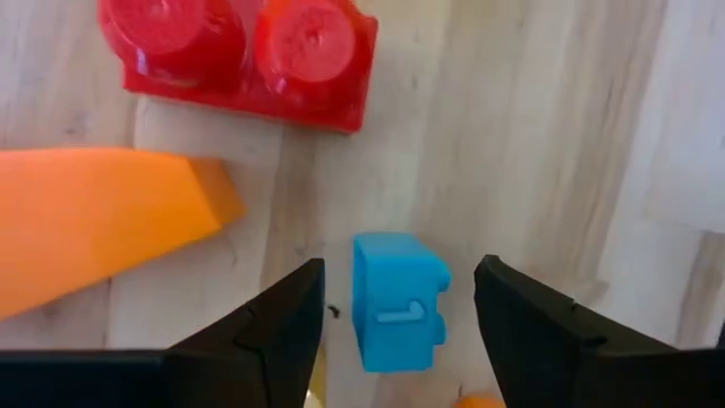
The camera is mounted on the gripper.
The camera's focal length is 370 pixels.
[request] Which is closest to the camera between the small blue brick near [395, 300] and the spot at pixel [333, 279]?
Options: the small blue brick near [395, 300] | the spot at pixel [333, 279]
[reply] the small blue brick near [395, 300]
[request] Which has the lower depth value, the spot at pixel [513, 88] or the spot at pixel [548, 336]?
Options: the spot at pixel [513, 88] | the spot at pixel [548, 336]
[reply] the spot at pixel [548, 336]
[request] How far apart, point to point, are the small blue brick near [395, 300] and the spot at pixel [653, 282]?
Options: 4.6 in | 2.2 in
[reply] 4.6 in
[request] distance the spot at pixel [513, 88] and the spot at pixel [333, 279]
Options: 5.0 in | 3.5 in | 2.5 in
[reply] 3.5 in
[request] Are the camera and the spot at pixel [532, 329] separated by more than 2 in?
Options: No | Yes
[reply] Yes
